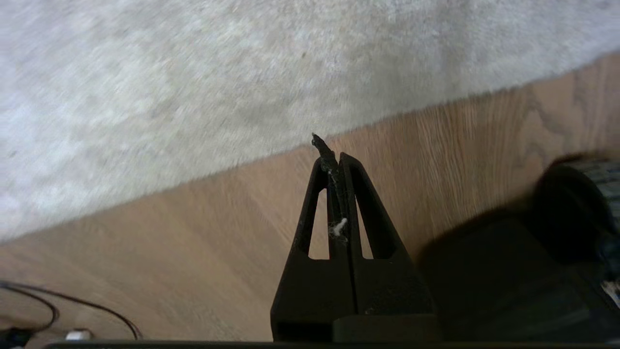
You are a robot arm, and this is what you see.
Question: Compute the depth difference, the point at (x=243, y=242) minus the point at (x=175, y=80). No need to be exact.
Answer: About 22 centimeters further away.

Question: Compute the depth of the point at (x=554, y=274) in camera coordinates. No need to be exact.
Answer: Approximately 33 centimeters.

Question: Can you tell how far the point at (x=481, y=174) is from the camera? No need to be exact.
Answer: Roughly 47 centimeters.

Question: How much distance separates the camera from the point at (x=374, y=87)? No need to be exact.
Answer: 35 centimeters or so.

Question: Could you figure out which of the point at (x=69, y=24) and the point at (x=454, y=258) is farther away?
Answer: That's the point at (x=454, y=258).

